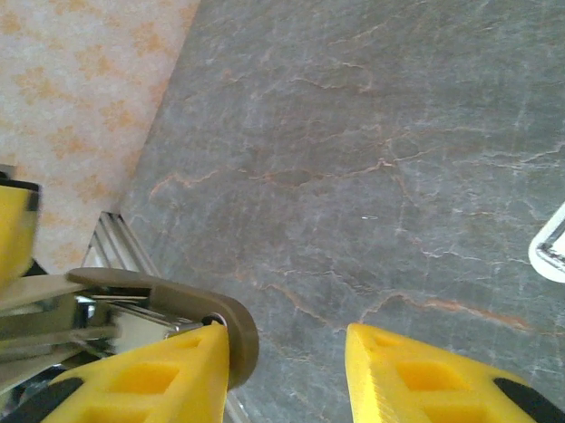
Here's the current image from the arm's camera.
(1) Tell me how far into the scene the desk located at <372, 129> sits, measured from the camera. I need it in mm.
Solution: 270 millimeters
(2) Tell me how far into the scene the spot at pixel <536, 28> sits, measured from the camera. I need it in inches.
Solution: 7.9 inches
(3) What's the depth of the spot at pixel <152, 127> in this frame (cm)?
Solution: 58.3 centimeters
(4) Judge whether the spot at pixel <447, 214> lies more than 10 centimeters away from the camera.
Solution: Yes
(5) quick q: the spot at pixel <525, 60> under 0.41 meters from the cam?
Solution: Yes
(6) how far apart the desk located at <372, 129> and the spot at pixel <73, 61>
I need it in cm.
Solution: 51.9 centimeters
